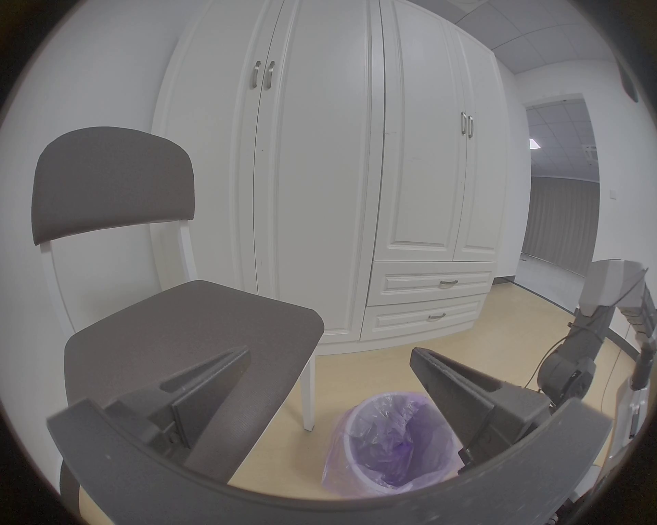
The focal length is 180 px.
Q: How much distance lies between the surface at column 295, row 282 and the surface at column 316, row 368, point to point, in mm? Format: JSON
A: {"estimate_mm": 384}
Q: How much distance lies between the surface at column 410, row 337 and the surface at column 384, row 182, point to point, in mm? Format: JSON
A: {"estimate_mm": 722}
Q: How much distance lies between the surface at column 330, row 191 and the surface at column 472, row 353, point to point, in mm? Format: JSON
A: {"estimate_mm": 1029}
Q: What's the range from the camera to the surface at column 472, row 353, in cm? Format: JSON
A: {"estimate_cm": 69.7}
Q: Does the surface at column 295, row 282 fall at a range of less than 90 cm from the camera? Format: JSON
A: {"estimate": true}
